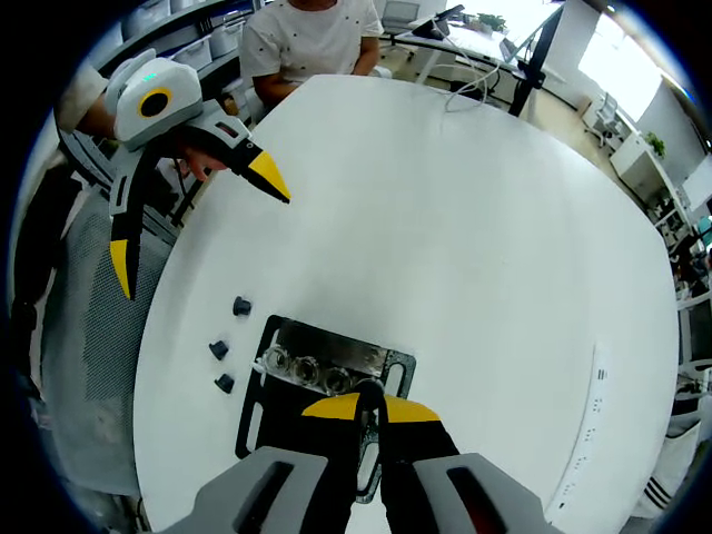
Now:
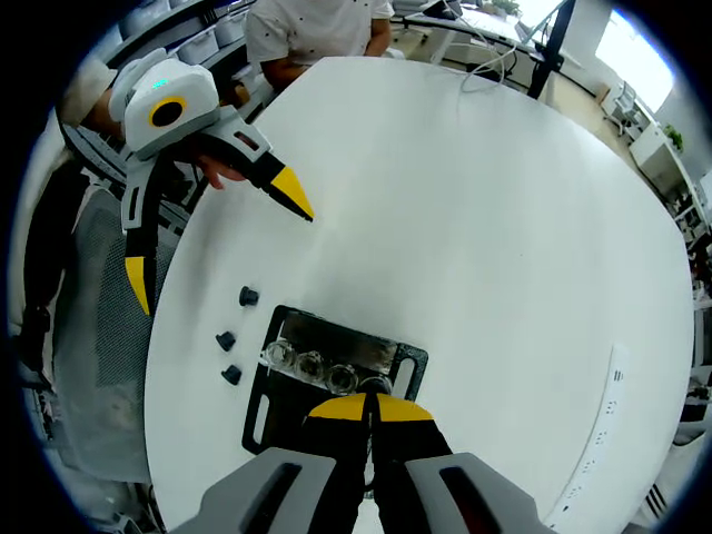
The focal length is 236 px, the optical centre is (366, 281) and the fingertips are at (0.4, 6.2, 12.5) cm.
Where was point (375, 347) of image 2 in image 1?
[367, 352]
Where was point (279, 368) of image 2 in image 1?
[275, 373]
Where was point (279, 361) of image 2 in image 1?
[275, 366]
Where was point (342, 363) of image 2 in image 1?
[336, 366]
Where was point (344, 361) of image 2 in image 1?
[338, 364]
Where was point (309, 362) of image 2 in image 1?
[305, 366]
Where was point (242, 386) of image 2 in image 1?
[235, 394]
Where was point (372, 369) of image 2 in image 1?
[364, 372]
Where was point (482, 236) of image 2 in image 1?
[463, 247]
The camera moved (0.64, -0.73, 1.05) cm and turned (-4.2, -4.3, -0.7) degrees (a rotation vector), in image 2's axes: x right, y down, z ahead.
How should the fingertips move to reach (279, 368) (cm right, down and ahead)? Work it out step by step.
Same point in image 1: (275, 373)
Lens distortion: too large to triangulate
Estimated depth ~ 14.1 cm
Right of the camera ~ -5.7 cm
Down from the camera ~ 5.8 cm
From the fingertips = (right, down, depth) - fingertips = (-5.7, 5.8, 14.1) - (0.4, 6.2, 12.5) = (-6.1, -0.4, 1.6) cm
Is that point where the fingertips would close? no
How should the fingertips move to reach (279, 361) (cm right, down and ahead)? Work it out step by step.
Same point in image 1: (275, 366)
Lens distortion: too large to triangulate
Estimated depth ~ 14.1 cm
Right of the camera ~ -5.7 cm
Down from the camera ~ 5.2 cm
From the fingertips = (right, down, depth) - fingertips = (-5.7, 5.2, 14.1) - (0.4, 6.2, 12.5) = (-6.1, -1.0, 1.6) cm
Is that point where the fingertips would close? no
